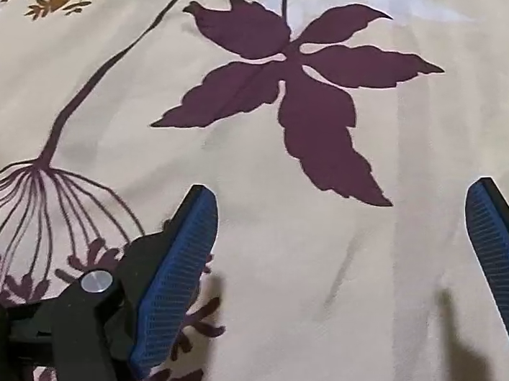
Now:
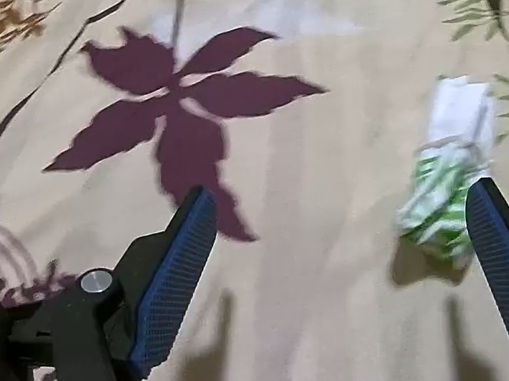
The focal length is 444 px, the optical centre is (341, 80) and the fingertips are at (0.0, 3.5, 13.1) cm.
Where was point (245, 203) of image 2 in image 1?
[377, 169]
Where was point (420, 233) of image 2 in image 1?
out of view
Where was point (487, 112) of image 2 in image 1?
out of view
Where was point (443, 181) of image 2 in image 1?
out of view
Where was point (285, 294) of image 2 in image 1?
[421, 258]
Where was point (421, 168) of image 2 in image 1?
out of view
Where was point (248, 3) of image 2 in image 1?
out of view
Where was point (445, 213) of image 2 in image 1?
out of view
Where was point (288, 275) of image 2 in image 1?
[422, 242]
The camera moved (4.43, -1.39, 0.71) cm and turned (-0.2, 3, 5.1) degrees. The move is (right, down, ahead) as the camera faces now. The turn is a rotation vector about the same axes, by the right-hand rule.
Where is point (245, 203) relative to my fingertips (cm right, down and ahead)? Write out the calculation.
Same point in image 1: (377, 169)
Lens distortion: small
Without the rotation = (377, 169) rotated by (0.2, -3, -5.1) degrees = (361, 165)
Shift in x = 361 - 245 = 116 px
Pixels from centre = 361 - 341 = 20 px
Depth = (focal length * move right - pixels from centre * move ahead) / shift = (444 * 4.43 - 20 * 0.71) / 116 = (1966.92 - 14.2) / 116 = 1952.72 / 116 = 16.8 cm
Right of the camera: about -3.8 cm
Down from the camera: about 4.9 cm
Offset = (right, down, depth) - fingertips = (-3.8, 4.9, 16.8) - (0.0, 3.5, 13.1) = (-3.8, 1.4, 3.7) cm
Between the fingers? no
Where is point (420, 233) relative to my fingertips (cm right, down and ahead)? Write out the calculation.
Same point in image 1: out of view, so can't triangulate
Depth: about 13.3 cm
Right of the camera: about 2.5 cm
Down from the camera: about 4.9 cm
Offset = (right, down, depth) - fingertips = (2.5, 4.9, 13.3) - (0.0, 3.5, 13.1) = (2.5, 1.4, 0.2) cm
Between the fingers? maybe
